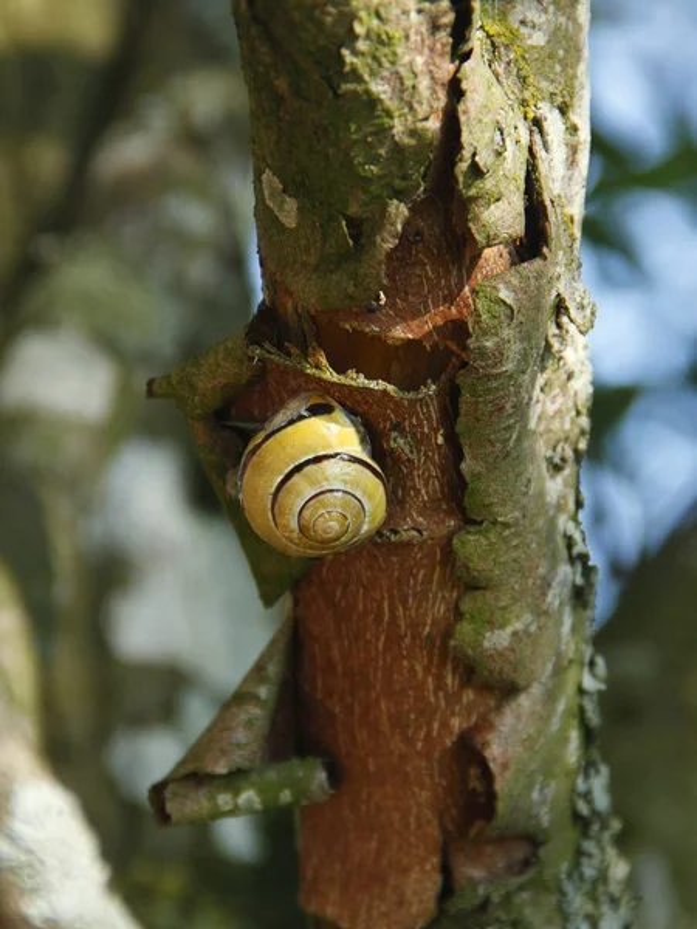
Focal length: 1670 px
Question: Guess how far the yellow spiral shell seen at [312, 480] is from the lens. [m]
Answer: The depth is 0.214 m.

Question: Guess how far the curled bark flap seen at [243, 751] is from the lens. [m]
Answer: The depth is 0.240 m.

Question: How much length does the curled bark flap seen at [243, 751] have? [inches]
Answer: That's around 1.2 in.

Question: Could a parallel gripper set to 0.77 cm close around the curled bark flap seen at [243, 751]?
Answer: no

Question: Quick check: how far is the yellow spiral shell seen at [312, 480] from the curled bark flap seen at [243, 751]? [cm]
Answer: It comes to 4.8 cm.

